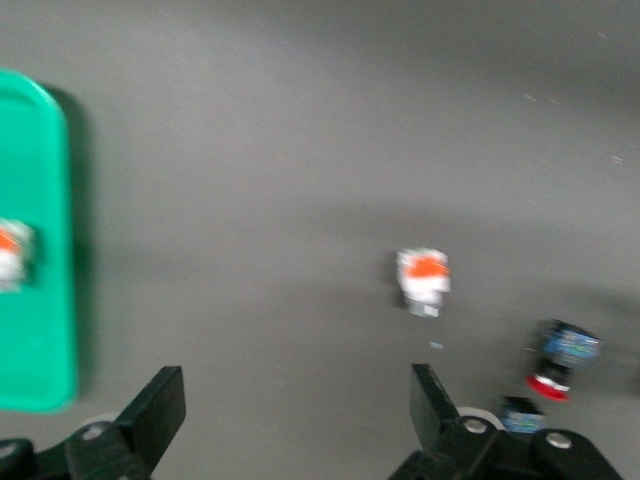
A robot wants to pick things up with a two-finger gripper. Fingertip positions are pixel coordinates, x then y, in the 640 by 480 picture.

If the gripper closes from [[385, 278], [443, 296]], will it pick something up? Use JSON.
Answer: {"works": true}

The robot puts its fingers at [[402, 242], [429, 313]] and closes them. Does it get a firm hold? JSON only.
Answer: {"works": true}

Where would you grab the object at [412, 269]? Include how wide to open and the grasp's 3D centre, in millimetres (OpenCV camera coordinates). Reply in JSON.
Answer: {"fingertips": [[390, 280], [447, 278]], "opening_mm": 58, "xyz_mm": [96, 35, 390]}

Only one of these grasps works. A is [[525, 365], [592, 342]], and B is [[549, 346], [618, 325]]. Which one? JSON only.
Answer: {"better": "A", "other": "finger_hits_object"}

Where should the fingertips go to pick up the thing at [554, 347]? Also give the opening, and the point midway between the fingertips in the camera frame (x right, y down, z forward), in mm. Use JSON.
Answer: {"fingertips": [[522, 358], [572, 384]], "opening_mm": 71, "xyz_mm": [246, 139, 421]}

